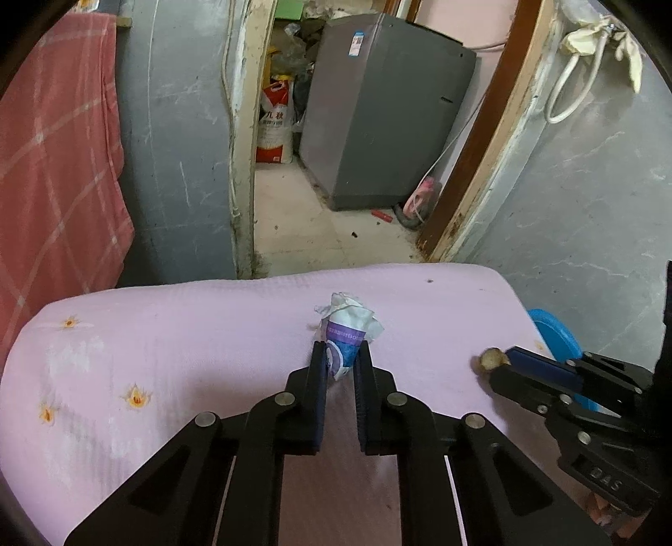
Is it the case that pixel (x=532, y=410) is closer to the camera than pixel (x=452, y=450)?
(A) Yes
(B) No
-> (B) No
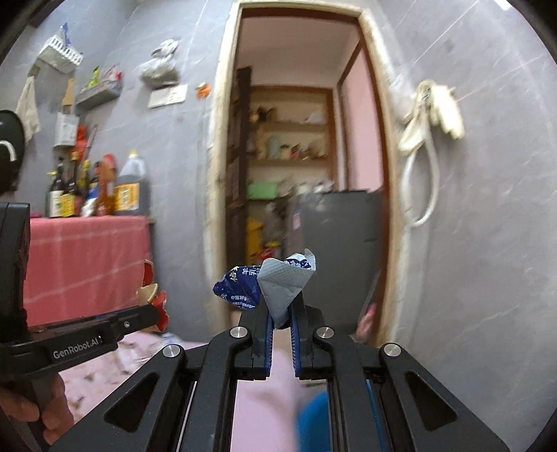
Is it the case that pixel (x=386, y=201) is closer to the camera than pixel (x=124, y=197)?
(A) Yes
(B) No
-> (B) No
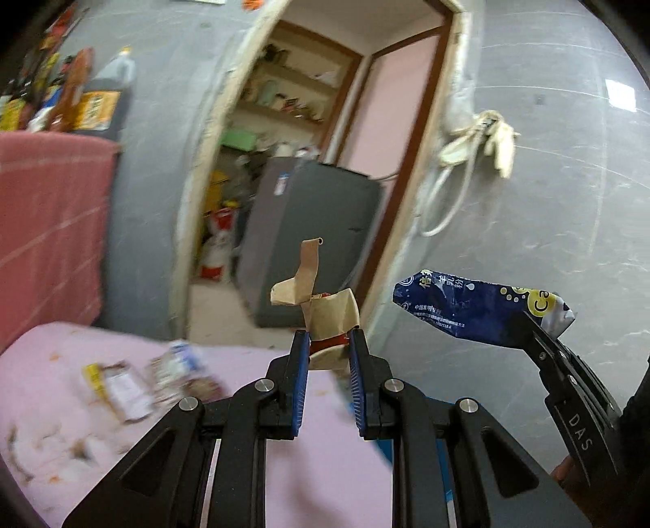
Is it the case that pixel (x=477, y=165) is closer to the camera than pixel (x=216, y=258)?
(A) No
(B) Yes
-> (B) Yes
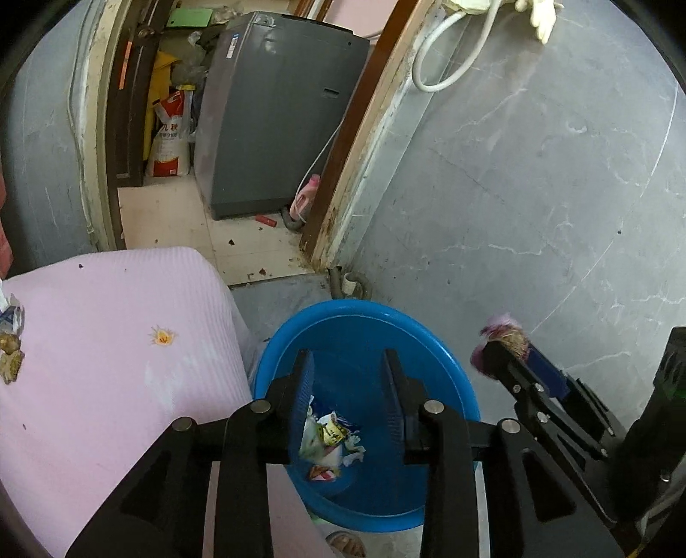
Is it the case that pixel (x=321, y=109) is closer to the camera than pixel (x=370, y=326)?
(A) Yes
(B) No
-> (B) No
